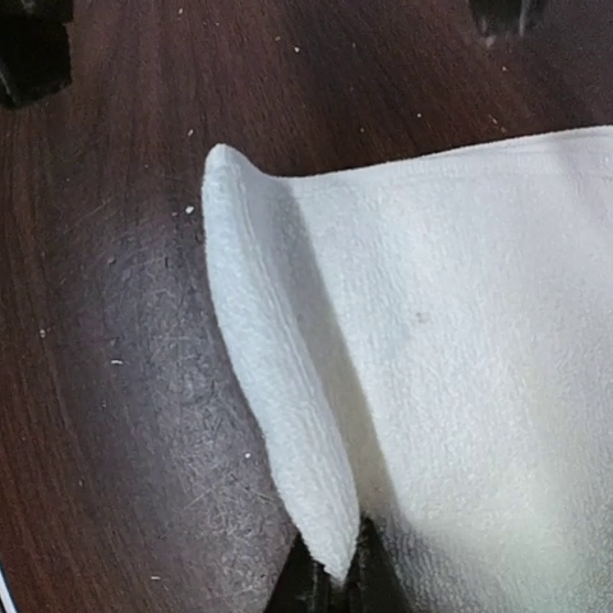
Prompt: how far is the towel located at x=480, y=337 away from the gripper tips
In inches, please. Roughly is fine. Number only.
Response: 2

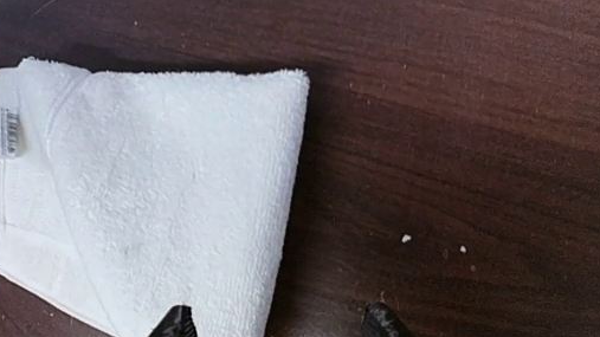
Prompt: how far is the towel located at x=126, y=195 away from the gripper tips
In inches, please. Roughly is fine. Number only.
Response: 3

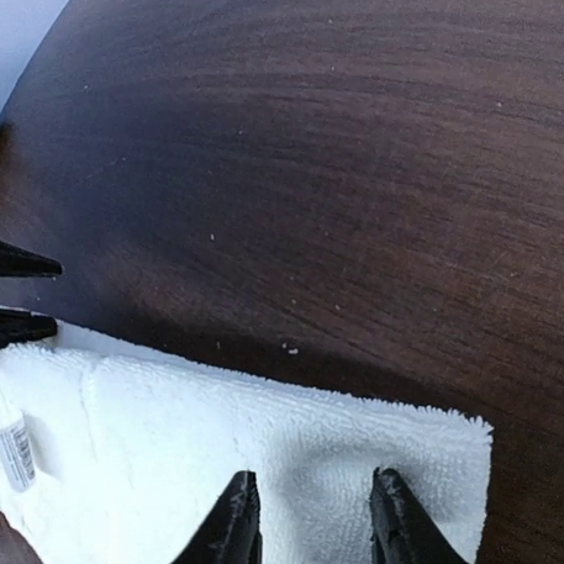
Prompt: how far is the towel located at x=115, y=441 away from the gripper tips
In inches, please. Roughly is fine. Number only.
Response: 3

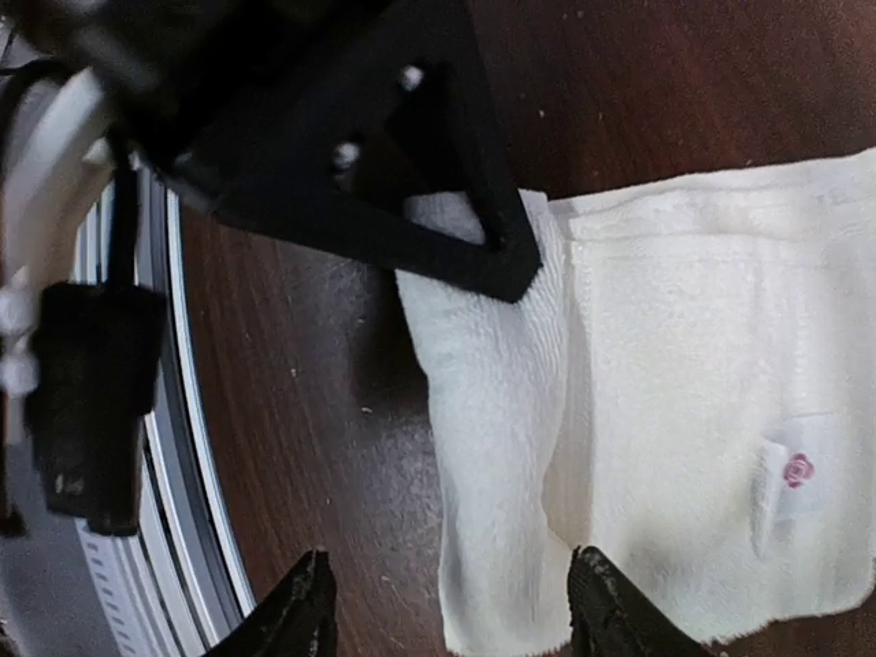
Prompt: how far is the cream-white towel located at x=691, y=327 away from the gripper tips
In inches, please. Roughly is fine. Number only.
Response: 4

